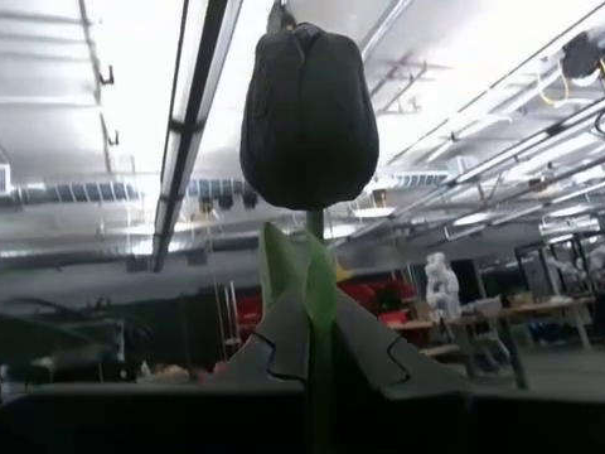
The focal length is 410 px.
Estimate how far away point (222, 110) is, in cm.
345.1
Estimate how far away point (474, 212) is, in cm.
547.0
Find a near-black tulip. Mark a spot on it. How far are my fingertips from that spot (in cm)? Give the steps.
Where the fingertips would meet: pixel (317, 298), depth: about 10.9 cm
Near-black tulip: pixel (306, 114), depth: about 8.8 cm
Ahead = object depth - fingertip depth = 8.8 - 10.9 = -2.1 cm
Right of the fingertips: about -0.4 cm
Down from the fingertips: about -4.3 cm
Straight-line distance = sqrt(ahead^2 + right^2 + down^2) = sqrt((-2.1)^2 + (-0.4)^2 + (-4.3)^2) = 4.8 cm
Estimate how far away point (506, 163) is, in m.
4.941
